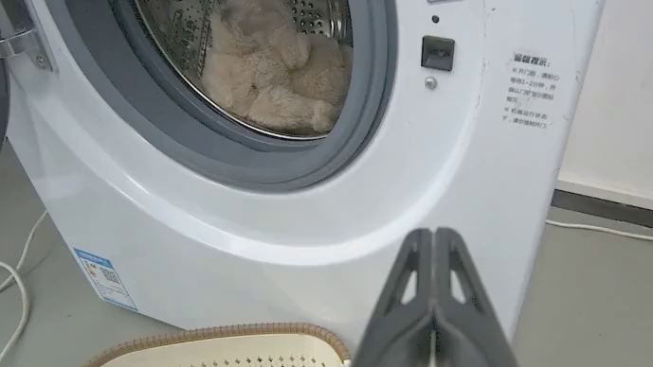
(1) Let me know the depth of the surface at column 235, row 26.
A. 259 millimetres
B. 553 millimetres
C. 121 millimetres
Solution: B
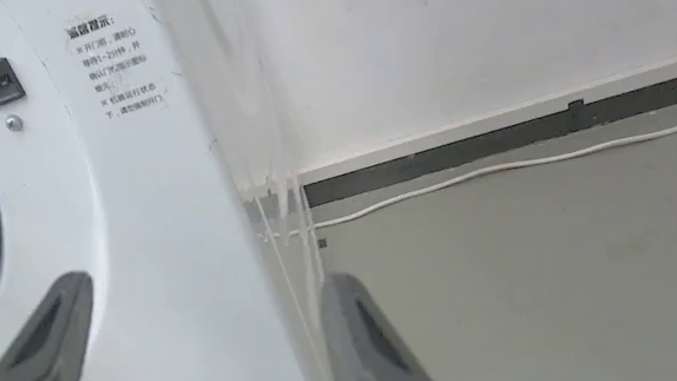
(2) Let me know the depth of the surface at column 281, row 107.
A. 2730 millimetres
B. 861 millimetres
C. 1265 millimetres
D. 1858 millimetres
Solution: B
